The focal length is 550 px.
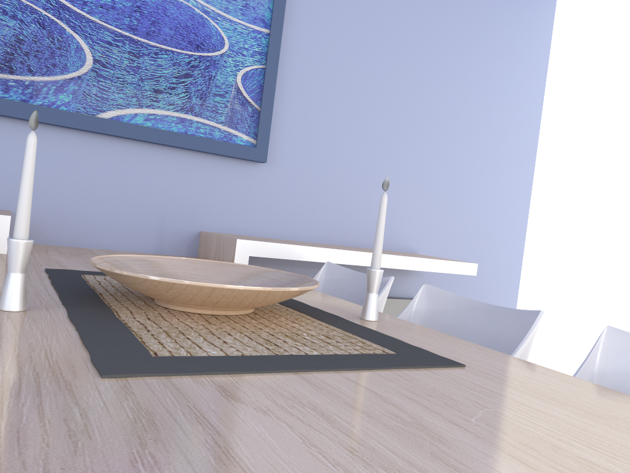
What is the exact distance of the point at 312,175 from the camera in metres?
2.77

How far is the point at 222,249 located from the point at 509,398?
5.29ft

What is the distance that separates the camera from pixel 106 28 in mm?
2182

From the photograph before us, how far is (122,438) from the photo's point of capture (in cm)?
49

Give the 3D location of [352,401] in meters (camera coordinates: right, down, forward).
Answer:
(0.05, 0.20, 0.67)

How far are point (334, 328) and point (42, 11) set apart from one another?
1766 mm

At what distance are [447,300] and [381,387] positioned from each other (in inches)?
36.7

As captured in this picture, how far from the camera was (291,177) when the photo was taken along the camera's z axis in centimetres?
271

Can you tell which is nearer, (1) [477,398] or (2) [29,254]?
(1) [477,398]

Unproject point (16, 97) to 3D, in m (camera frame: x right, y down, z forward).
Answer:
(-1.12, -0.52, 2.05)

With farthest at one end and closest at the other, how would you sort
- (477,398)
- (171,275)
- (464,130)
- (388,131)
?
(464,130) → (388,131) → (171,275) → (477,398)

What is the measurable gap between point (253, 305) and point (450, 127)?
2.41 meters

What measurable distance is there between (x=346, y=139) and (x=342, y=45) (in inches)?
18.8

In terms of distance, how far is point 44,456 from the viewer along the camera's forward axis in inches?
17.1

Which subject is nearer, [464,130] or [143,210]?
[143,210]

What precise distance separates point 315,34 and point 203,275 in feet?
5.75

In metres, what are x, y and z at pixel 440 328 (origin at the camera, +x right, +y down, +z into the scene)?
(0.37, 0.27, 1.62)

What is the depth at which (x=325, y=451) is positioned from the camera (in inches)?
20.1

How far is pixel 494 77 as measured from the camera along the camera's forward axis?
3331mm

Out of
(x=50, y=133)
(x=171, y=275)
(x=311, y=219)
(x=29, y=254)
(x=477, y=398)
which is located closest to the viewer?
(x=477, y=398)

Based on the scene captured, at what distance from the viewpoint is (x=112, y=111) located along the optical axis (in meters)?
2.22

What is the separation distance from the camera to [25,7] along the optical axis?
6.69 ft

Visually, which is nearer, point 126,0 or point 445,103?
point 126,0
